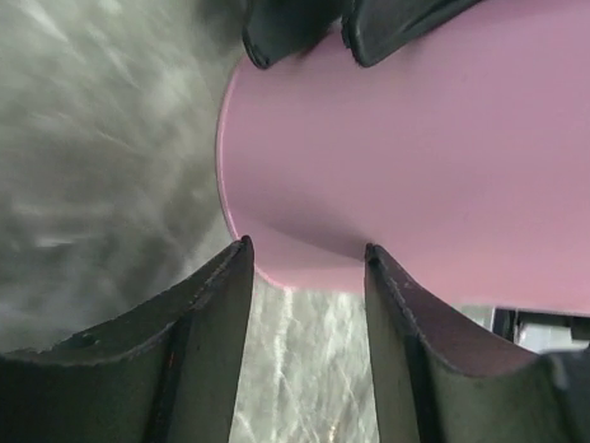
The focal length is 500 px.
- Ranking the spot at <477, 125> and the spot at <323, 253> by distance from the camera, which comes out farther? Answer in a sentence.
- Of the spot at <477, 125> and the spot at <323, 253>, the more distant from the viewpoint is the spot at <323, 253>.
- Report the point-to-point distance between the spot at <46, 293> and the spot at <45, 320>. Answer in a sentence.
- The spot at <46, 293> and the spot at <45, 320> sit about 0.6 centimeters from each other.
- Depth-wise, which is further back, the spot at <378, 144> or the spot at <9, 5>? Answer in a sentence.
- Between the spot at <378, 144> and the spot at <9, 5>, the object deeper in the scene is the spot at <378, 144>.
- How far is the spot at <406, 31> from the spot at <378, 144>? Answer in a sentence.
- In the real scene, the spot at <406, 31> and the spot at <378, 144> are separated by 3.1 centimeters, point to point.
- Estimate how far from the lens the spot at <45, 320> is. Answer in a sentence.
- Along the camera's viewing axis, the spot at <45, 320> is 12.2 centimeters out.
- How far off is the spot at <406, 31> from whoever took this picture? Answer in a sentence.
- From the lens, the spot at <406, 31> is about 12.5 centimeters away.
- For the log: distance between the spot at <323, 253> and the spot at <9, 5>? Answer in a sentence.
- The distance from the spot at <323, 253> to the spot at <9, 5> is 10.6 centimeters.
